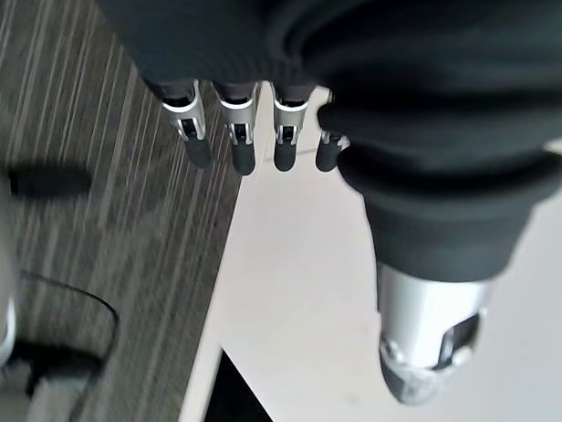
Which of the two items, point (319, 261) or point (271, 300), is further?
point (271, 300)

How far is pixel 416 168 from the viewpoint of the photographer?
0.157 ft

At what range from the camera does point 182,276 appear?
0.672m

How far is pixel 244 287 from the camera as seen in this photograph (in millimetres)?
560

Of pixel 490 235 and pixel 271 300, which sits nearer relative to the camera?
pixel 490 235

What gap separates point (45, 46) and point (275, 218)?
20.42 inches

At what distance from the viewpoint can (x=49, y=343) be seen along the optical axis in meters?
0.555

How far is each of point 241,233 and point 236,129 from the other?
1.635 ft

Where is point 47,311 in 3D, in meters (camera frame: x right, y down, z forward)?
(-0.463, 0.201, 0.551)

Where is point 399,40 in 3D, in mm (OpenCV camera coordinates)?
(17, -25, 42)

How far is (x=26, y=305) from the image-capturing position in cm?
53.4

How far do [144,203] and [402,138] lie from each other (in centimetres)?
66.0

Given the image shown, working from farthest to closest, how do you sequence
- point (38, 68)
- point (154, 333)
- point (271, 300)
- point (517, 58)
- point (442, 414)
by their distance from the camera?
1. point (154, 333)
2. point (38, 68)
3. point (271, 300)
4. point (442, 414)
5. point (517, 58)

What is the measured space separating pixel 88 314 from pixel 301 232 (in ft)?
1.630

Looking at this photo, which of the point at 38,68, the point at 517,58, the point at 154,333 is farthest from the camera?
the point at 154,333

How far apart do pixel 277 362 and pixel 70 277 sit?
0.458 m

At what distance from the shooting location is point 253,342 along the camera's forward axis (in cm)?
47.9

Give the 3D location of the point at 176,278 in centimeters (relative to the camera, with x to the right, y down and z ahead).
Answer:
(-25.0, 16.1, 66.6)

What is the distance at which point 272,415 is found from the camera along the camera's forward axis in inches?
15.29

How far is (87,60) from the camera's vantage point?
1.818 ft

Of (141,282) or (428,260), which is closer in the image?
(428,260)

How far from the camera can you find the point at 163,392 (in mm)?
673

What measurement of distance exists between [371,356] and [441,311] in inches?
10.58
